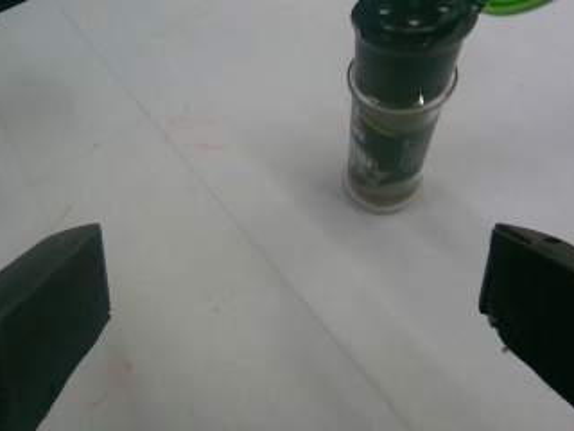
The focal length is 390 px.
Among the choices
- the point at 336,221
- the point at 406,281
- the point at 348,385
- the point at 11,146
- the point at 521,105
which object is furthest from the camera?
the point at 11,146

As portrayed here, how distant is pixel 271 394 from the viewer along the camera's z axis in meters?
0.169

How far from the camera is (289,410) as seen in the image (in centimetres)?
16.5

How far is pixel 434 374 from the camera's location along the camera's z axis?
168 millimetres

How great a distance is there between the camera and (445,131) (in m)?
0.237

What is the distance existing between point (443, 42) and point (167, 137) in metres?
0.181

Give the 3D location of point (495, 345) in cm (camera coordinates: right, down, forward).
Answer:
(8.9, 5.6, 17.2)

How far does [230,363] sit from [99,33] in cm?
30.9

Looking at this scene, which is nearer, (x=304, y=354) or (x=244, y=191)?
(x=304, y=354)

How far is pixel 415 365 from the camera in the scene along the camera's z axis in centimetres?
17.1

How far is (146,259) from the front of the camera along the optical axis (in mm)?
210

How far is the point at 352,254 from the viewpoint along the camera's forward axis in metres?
0.201

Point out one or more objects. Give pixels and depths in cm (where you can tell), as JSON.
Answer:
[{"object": "green lid", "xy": [512, 6]}, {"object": "jar", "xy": [399, 126], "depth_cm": 16.1}]

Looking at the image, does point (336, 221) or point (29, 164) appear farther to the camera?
point (29, 164)

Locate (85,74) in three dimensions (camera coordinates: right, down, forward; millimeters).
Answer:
(-164, -114, 302)

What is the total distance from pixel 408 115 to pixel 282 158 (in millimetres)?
96

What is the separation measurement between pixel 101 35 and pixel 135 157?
15.7 cm

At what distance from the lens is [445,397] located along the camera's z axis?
0.163 meters
